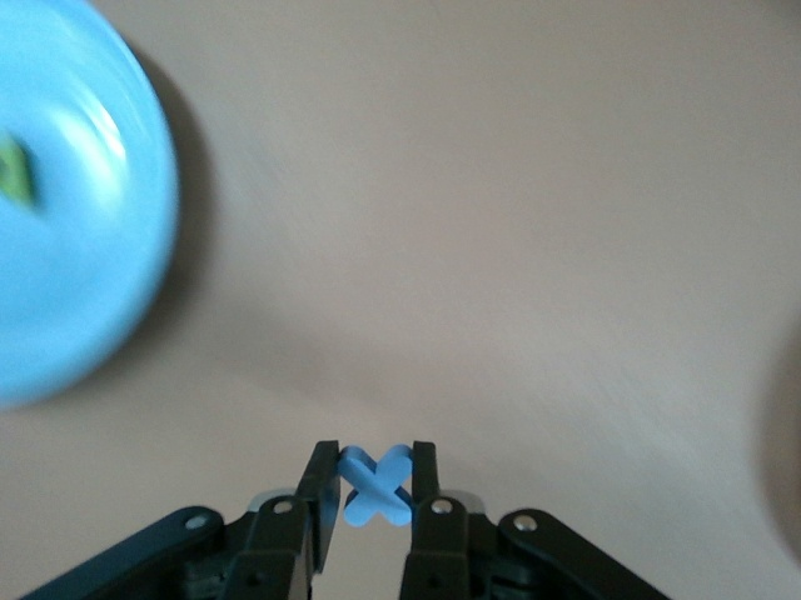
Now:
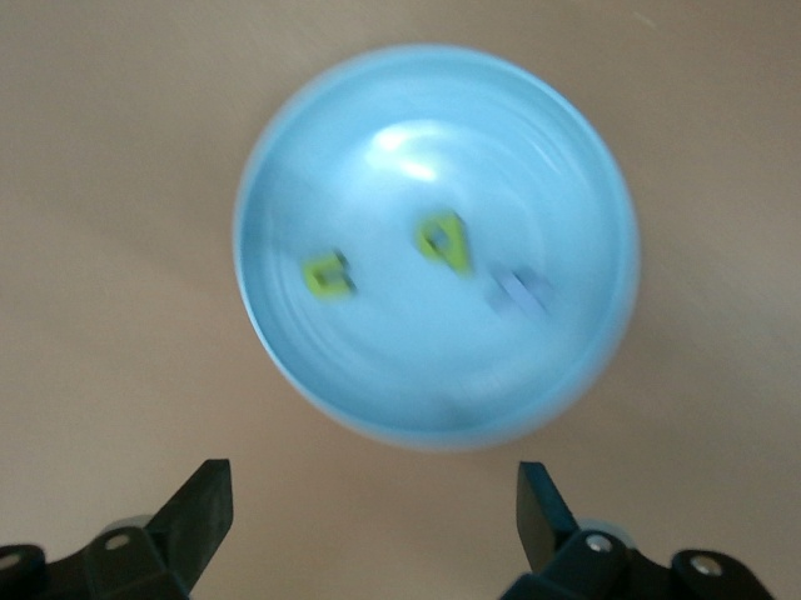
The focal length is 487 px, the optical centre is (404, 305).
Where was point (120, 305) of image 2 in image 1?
out of view
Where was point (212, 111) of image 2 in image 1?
out of view
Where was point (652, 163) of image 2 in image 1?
[223, 105]
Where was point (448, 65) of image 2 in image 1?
out of view
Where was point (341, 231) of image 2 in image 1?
out of view
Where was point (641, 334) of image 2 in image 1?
[225, 283]
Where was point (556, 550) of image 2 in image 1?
on the gripper
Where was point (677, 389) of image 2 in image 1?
[267, 347]
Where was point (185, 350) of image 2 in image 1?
out of view
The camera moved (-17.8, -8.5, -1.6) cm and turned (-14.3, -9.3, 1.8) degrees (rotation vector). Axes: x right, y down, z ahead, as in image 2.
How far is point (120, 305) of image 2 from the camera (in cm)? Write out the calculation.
Same point in image 1: out of view, so can't triangulate
Depth ≈ 30.4 cm
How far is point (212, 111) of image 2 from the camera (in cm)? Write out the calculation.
Same point in image 1: out of view, so can't triangulate
Depth ≈ 26.3 cm
